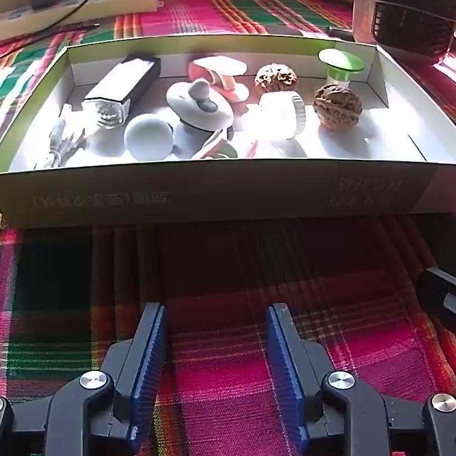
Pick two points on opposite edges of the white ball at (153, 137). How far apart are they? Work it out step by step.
Real span ≈ 2.5 cm
Edge pixels: (124, 137), (173, 137)
Span in pixels = 173 - 124 = 49 px
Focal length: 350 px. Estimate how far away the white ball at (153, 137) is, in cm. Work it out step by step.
Distance from the camera = focal length × real span / span in pixels = 350 × 2.5 / 49 = 17.9 cm
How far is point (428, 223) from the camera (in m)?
0.163
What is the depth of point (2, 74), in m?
0.274
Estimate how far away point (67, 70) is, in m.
0.222
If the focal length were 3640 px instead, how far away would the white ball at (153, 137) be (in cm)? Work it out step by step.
Distance from the camera = focal length × real span / span in pixels = 3640 × 2.5 / 49 = 185.7 cm
